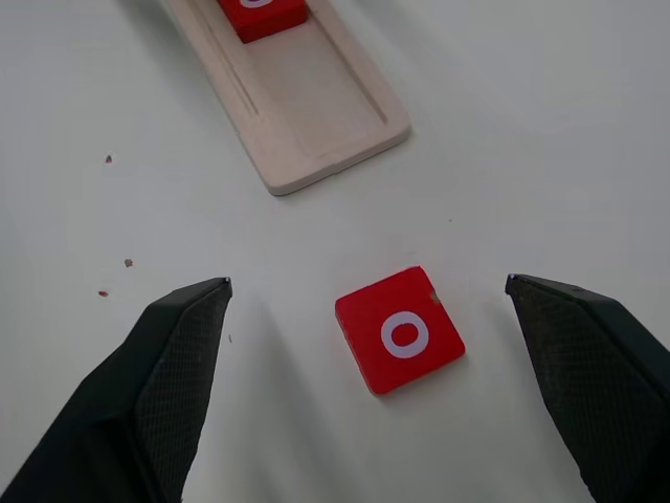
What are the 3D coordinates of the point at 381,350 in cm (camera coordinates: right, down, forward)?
(1.5, 2.9, 11.9)

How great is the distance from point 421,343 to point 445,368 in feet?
0.056

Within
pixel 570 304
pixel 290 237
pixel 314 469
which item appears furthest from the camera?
pixel 290 237

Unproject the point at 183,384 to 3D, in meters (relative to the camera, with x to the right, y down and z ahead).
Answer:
(-0.025, 0.023, 0.071)

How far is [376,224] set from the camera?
0.488 ft

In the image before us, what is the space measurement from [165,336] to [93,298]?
0.282 feet

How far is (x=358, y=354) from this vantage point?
11.9 centimetres

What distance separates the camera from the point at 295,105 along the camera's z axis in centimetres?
16.4

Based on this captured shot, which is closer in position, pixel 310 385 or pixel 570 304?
pixel 570 304

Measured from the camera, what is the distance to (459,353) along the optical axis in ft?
0.391

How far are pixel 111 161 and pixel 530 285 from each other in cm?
15.0

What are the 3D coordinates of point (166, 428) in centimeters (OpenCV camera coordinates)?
(-2.6, 2.8, 6.5)

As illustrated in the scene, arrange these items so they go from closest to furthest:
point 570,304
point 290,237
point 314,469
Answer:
point 570,304, point 314,469, point 290,237

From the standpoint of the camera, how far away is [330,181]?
0.155 m

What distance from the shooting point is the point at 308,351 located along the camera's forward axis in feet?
0.430

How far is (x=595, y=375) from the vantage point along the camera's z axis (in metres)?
0.070

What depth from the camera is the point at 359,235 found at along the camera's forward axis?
0.147m

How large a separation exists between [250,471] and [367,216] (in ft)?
0.295

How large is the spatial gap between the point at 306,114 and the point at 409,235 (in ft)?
0.207

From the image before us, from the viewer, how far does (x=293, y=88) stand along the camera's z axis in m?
0.167

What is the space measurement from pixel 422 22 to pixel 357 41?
3.2 centimetres

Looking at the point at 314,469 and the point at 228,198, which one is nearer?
the point at 314,469
